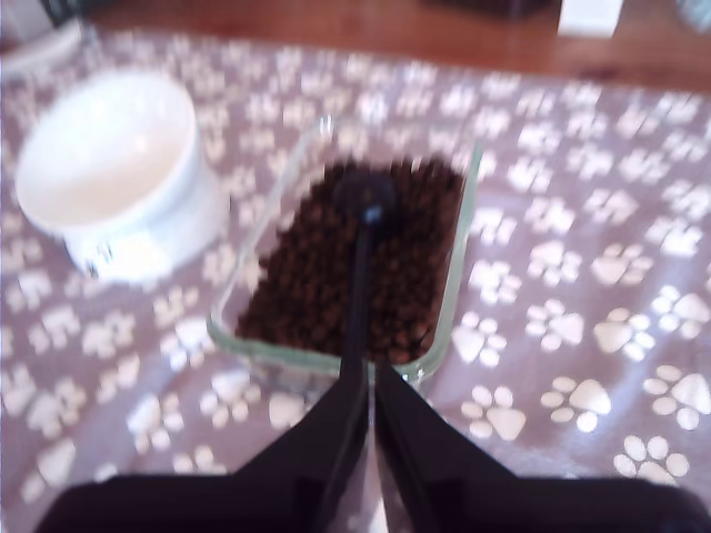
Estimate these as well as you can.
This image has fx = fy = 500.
What depth does the camera see the spoon @ (x=360, y=255) at? Looks like 26.5cm.
Could you estimate how far the bowl @ (x=106, y=150) is from the camera? Close to 36.7cm.
I'd like the distance from the camera to pixel (x=616, y=420). About 25.2cm.
